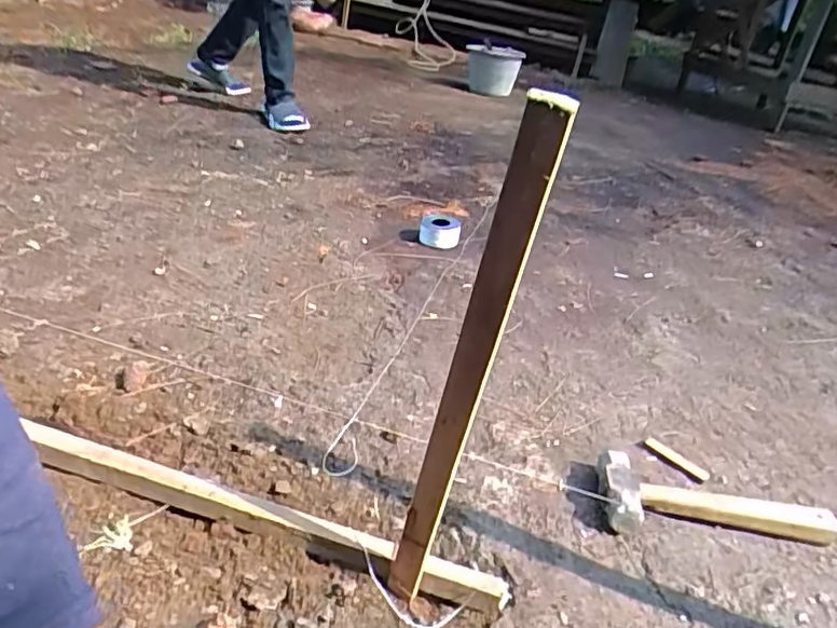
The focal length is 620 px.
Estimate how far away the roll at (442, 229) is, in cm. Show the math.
Edges: (418, 232), (461, 232)
True span ≈ 8.8 cm
Span in the image = 461 − 418 = 43 px
Depth = focal length × true span / span in the image = 620 × 8.8 / 43 = 126.9 cm
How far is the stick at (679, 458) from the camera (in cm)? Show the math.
Edges: (644, 440), (708, 479)
True span ≈ 10.5 cm
Span in the image = √((708 − 644)² + (479 − 440)²) = 75 px
Depth = focal length × true span / span in the image = 620 × 10.5 / 75 = 86.8 cm
